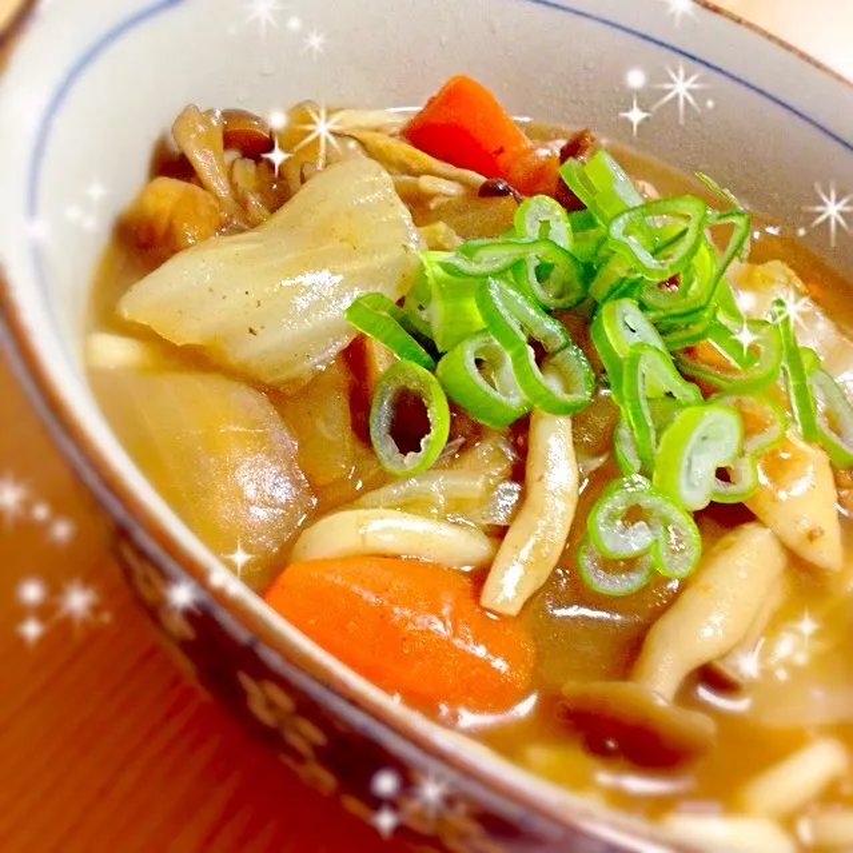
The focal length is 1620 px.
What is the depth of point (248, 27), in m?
0.260
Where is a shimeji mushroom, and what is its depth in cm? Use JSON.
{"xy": [681, 654], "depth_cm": 21.7}
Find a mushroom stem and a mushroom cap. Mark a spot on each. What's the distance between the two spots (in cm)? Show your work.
Mushroom stem: pixel (393, 539), depth: about 21.6 cm
Mushroom cap: pixel (634, 722), depth: about 20.1 cm
Difference across the image: about 3.7 cm
Depth difference = 21.6 - 20.1 = 1.5 cm
Distance = sqrt(difference across the image^2 + depth difference^2) = sqrt(3.7^2 + 1.5^2) = 4.0 cm
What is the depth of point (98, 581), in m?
0.209
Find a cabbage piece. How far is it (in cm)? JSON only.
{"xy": [285, 276], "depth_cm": 22.7}
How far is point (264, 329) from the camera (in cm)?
22.3
